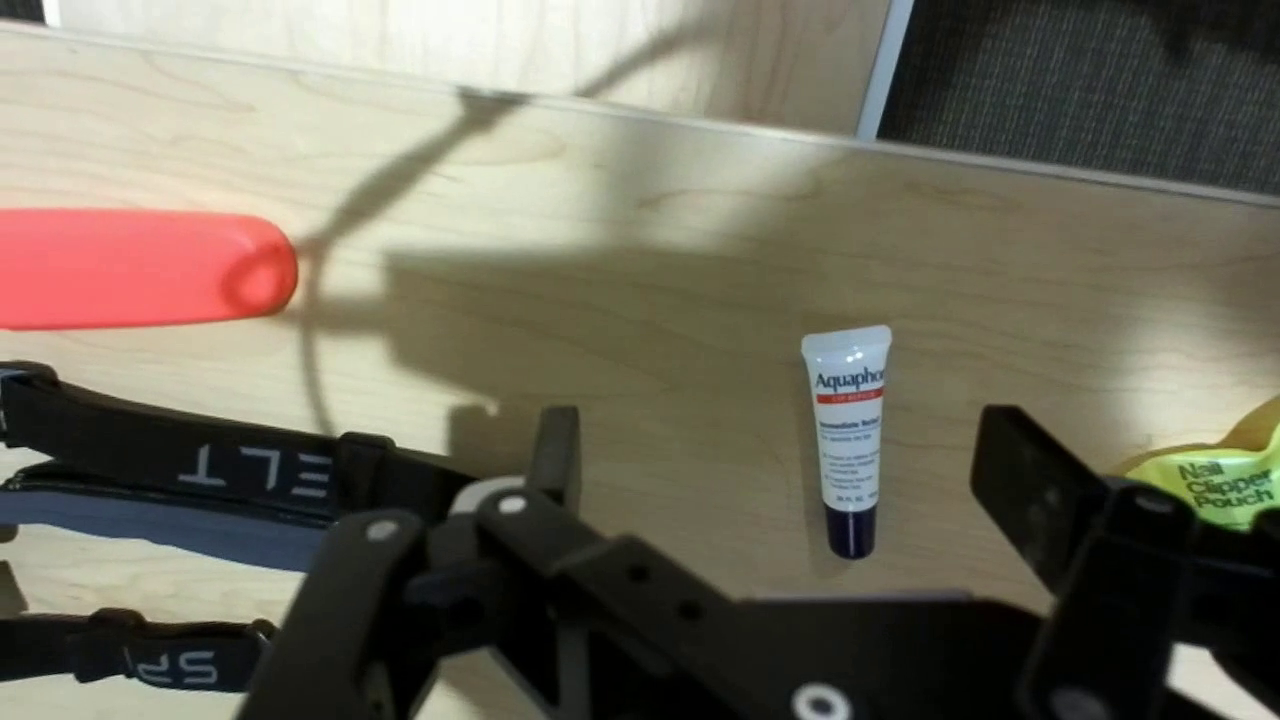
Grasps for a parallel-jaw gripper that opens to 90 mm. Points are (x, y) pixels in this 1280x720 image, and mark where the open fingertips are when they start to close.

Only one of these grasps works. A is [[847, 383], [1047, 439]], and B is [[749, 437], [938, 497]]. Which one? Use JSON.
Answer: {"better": "B", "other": "finger_hits_object"}

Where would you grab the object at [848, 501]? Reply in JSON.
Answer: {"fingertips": [[779, 440], [906, 441]]}

